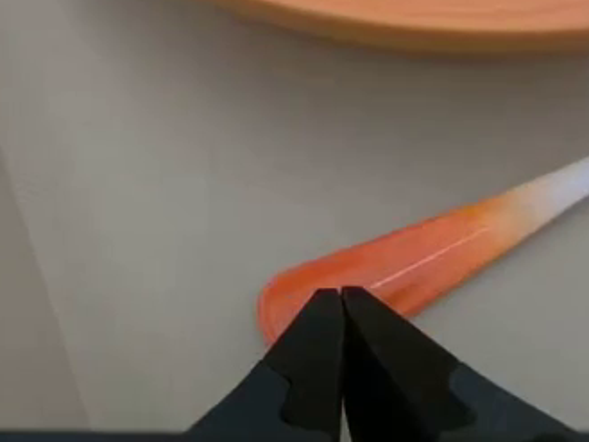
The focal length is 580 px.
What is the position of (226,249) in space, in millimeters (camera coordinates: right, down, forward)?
(-12, 5, 104)

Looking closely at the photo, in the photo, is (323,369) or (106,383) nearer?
(323,369)

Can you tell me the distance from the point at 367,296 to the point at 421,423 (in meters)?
0.040

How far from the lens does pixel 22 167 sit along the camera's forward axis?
0.109 meters

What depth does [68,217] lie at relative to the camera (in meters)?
0.106

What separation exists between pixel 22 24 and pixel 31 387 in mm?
75

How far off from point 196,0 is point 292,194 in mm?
47

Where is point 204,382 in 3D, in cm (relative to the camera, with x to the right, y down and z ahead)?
(-1.5, 2.7, 9.8)

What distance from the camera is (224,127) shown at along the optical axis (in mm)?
111

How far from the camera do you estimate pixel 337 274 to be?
10.5cm

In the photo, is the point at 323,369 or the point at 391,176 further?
the point at 391,176

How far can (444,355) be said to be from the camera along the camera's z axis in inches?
3.02

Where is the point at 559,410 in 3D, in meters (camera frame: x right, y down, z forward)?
(0.046, 0.033, 0.103)

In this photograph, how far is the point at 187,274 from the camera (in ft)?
0.337

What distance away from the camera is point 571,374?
0.105 meters

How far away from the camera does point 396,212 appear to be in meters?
0.110

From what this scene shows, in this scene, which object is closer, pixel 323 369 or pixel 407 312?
pixel 323 369

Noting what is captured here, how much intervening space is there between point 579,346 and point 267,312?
57 mm

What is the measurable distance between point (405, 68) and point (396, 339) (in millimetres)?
61

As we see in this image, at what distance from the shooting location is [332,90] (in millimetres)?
115
